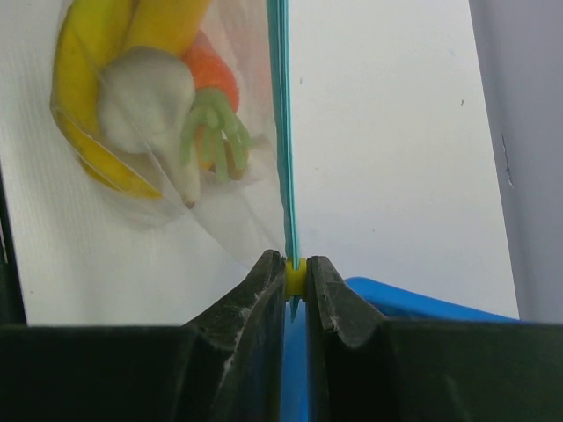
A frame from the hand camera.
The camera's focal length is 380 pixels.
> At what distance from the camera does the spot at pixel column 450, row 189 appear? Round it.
58 cm
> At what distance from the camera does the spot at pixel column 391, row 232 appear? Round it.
51 cm
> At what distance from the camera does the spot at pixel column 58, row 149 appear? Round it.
33 cm
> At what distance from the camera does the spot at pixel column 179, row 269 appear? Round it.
37 cm
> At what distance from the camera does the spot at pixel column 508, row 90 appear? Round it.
66 cm
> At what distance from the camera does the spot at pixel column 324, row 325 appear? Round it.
8 cm
